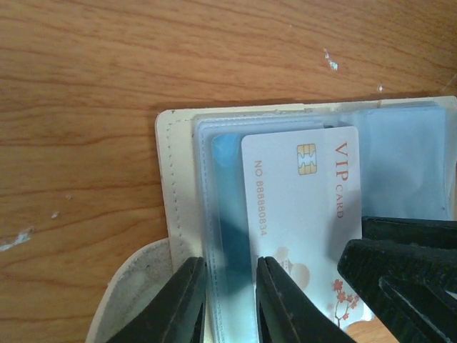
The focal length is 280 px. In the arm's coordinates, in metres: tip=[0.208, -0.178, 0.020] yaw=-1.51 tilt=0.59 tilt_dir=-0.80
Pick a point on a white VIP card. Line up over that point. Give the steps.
White VIP card: pixel (302, 174)
Going straight down, the gripper lands at: (226, 271)
Error right in the picture ~ 0.030 m
Error up in the picture ~ 0.033 m
Picture right, in the arm's axes = (cos(yaw), sin(yaw)) = (cos(-1.51), sin(-1.51)) = (0.061, -0.998)
Picture up, in the arm's axes = (-sin(yaw), cos(yaw)) = (0.998, 0.061)
Move = error right * picture right + error up * picture up = 0.030 * (0.061, -0.998) + 0.033 * (0.998, 0.061) = (0.035, -0.028) m
New position = tip + move = (0.208, -0.178) + (0.035, -0.028) = (0.243, -0.206) m
Length of the move = sqrt(0.035**2 + (-0.028)**2) = 0.045 m
Lined up before moving (within 0.02 m)? 0.045 >= 0.02, so no
